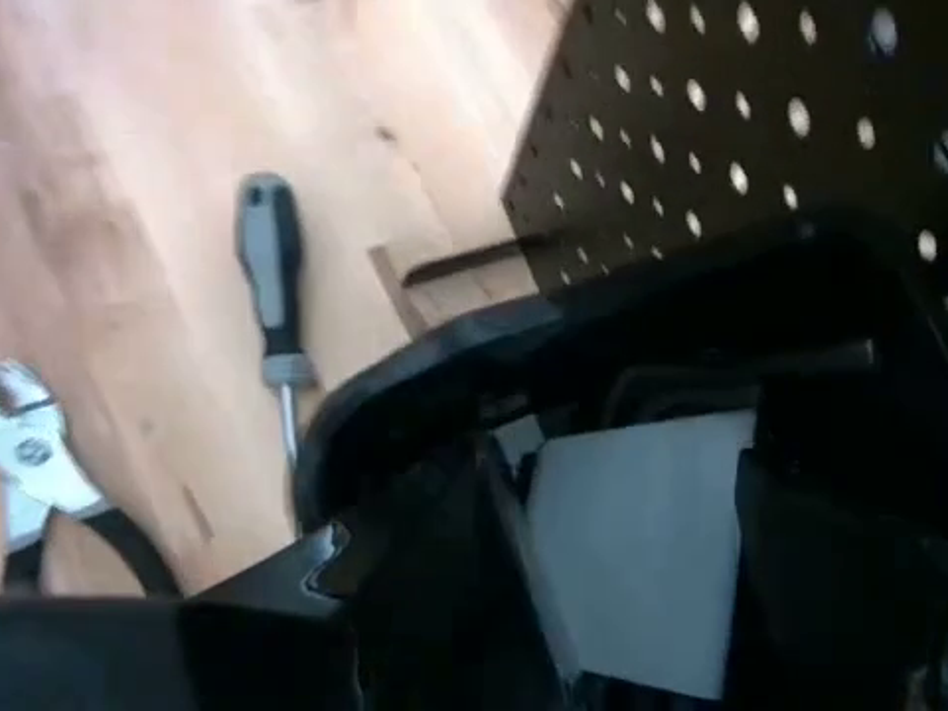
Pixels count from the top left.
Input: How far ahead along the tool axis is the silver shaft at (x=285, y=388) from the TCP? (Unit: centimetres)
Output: 17.8 centimetres
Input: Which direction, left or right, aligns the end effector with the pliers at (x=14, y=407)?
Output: left
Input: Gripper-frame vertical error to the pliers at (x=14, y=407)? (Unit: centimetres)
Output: 6.0 centimetres down
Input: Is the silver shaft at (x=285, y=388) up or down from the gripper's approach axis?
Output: down
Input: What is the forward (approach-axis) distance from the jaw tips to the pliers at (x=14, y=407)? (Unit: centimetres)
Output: 14.9 centimetres
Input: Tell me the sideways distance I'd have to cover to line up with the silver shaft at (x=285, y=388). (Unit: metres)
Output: 0.136 metres to the left
